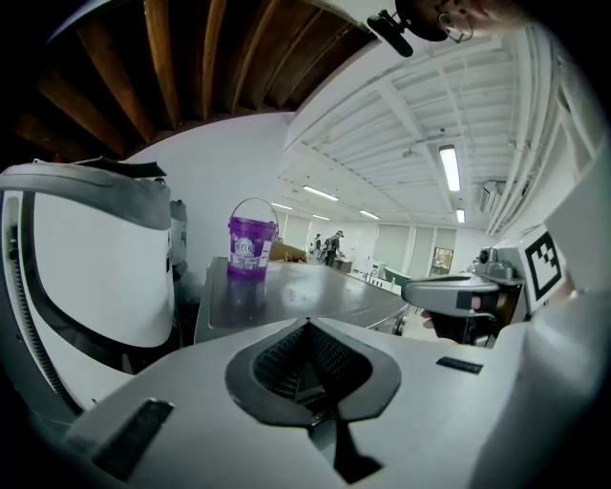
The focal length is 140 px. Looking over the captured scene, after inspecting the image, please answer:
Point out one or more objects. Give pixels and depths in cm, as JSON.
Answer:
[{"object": "bucket", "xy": [251, 247], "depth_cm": 41.3}]

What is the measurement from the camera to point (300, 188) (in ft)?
14.362

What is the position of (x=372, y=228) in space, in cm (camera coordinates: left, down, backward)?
(-283.6, -66.5, -570.7)

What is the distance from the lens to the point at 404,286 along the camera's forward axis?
0.148 meters

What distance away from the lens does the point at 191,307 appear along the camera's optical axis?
3.577 ft

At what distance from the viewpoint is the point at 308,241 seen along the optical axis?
569.7cm

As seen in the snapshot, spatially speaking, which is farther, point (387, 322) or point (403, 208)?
point (403, 208)

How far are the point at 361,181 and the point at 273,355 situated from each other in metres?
3.681

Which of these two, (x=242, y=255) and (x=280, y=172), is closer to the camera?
(x=242, y=255)

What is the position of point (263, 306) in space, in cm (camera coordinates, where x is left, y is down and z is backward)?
(8.2, 12.3, -26.9)

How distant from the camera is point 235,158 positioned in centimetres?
124.6

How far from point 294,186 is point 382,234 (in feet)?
13.577

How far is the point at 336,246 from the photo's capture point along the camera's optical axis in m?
4.394

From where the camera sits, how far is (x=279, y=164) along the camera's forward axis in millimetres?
1557

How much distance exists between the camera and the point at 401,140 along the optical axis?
1.561 metres

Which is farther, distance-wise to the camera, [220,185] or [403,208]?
[403,208]

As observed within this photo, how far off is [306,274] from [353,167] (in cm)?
291.5

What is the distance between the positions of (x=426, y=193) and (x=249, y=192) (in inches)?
146.90
